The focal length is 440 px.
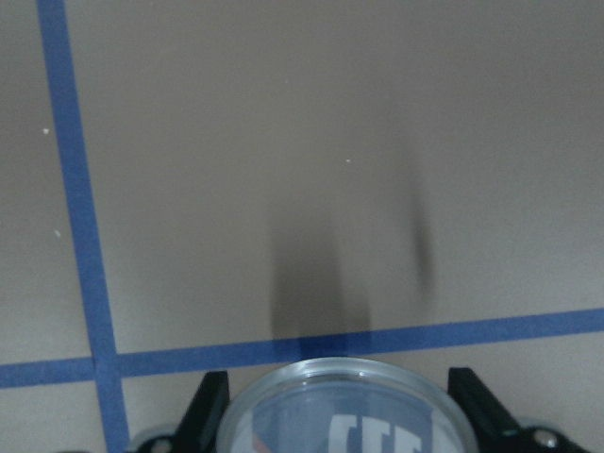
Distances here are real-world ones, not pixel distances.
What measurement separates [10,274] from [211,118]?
0.099 m

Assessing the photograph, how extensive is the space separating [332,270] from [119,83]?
108mm

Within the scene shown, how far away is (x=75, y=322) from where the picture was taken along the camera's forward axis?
0.172 metres

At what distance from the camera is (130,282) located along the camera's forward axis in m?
0.171

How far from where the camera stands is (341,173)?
17.0cm

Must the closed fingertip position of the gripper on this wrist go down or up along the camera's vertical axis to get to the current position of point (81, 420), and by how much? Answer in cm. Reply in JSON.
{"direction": "down", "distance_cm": 2.0}

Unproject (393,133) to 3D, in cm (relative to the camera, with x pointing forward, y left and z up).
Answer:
(16.9, -3.5, 3.7)

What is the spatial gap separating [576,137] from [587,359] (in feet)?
0.300

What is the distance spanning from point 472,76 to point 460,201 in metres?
0.048

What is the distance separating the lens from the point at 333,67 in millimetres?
166

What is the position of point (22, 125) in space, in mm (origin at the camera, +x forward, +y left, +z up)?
(164, 106, 38)

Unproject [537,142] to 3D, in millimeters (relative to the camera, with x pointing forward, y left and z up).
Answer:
(172, -92, 34)

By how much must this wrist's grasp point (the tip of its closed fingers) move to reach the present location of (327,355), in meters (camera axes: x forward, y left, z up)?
(0.017, 0.003, 0.006)

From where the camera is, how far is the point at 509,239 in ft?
0.574

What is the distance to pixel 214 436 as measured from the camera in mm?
131

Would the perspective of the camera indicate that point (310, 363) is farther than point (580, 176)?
No

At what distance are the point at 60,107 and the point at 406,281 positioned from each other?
148 mm

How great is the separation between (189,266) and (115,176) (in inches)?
1.75

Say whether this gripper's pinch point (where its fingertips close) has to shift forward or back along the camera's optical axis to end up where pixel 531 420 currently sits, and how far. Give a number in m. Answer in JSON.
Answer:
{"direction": "forward", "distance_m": 0.022}

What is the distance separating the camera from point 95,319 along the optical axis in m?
0.172

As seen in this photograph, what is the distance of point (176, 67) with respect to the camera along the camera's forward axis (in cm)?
16.4

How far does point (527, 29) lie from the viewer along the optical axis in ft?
0.548

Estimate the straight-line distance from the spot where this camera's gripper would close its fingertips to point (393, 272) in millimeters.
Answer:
49
